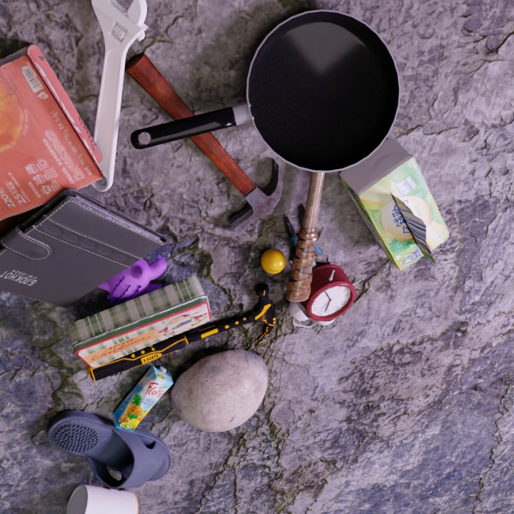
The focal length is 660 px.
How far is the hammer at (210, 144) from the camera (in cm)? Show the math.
Edges: (141, 53), (255, 220)
Actual size parallel to the image plane ≈ 27.5 cm
Apparent size = √((255 - 141)² + (220 - 53)²) = 202 px
Distance from the camera = focal length × actual size / apparent size = 660 × 27.5 / 202 = 89.9 cm
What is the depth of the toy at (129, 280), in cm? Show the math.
Edges: (99, 288), (167, 262)
Actual size parallel to the image plane ≈ 10.6 cm
Apparent size = √((167 - 99)² + (288 - 262)²) = 73 px
Distance from the camera = focal length × actual size / apparent size = 660 × 10.6 / 73 = 95.8 cm
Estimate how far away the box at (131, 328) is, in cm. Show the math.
Edges: (73, 349), (207, 297)
Actual size parallel to the image plane ≈ 21.6 cm
Apparent size = √((207 - 73)² + (349 - 297)²) = 144 px
Distance from the camera = focal length × actual size / apparent size = 660 × 21.6 / 144 = 99.0 cm
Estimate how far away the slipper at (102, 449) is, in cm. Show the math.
Edges: (47, 432), (167, 471)
Actual size parallel to the image plane ≈ 21.8 cm
Apparent size = √((167 - 47)² + (471 - 432)²) = 126 px
Distance from the camera = focal length × actual size / apparent size = 660 × 21.8 / 126 = 114.2 cm
